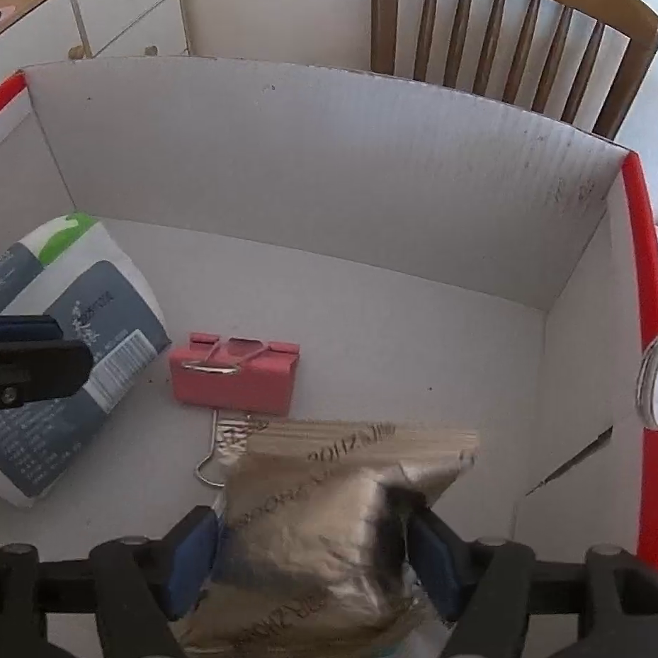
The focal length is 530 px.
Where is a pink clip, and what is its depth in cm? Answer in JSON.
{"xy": [233, 373], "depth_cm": 21.3}
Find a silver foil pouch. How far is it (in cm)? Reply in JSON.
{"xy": [312, 578], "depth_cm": 11.9}
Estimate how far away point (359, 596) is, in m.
0.117
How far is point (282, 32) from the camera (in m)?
0.823
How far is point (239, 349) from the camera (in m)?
0.217
